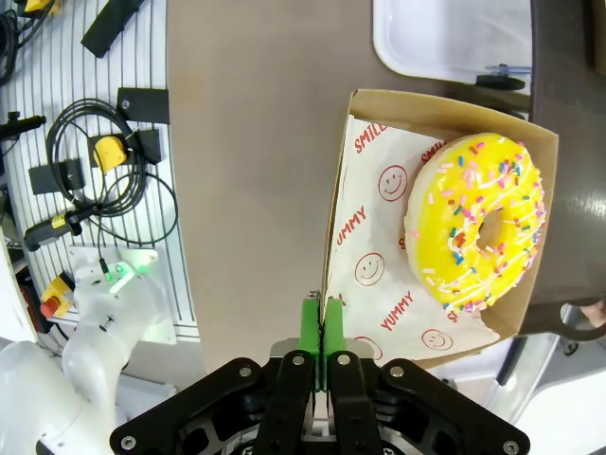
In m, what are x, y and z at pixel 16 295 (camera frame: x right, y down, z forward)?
(-0.707, 0.149, 0.624)

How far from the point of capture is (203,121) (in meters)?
0.40

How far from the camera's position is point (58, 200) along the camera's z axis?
59.2 cm

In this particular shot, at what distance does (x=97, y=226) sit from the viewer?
614mm

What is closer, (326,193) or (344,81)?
(344,81)

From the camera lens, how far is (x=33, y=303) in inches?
38.39

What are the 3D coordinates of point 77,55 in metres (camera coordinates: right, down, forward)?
(-0.429, -0.339, 0.487)

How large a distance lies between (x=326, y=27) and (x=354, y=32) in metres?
0.03

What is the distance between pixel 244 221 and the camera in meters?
0.46

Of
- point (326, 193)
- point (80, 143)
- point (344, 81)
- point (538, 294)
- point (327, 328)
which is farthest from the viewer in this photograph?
point (80, 143)

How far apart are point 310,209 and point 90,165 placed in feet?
1.46

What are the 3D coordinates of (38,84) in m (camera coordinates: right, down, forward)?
(-0.541, -0.305, 0.501)

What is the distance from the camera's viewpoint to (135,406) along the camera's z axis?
1602 mm

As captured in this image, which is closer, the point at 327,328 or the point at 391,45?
the point at 327,328

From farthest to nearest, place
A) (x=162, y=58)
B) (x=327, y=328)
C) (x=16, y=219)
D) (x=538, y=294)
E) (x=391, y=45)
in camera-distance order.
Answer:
(x=16, y=219) → (x=162, y=58) → (x=391, y=45) → (x=538, y=294) → (x=327, y=328)

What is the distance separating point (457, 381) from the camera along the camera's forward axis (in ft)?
1.76

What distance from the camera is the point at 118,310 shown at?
555 millimetres

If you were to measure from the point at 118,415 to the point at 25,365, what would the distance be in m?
1.60

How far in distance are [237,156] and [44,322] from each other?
47.36 inches

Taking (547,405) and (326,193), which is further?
(547,405)

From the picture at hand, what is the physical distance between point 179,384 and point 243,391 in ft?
6.64

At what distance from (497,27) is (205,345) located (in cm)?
64.8

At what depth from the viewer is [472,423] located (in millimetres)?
73
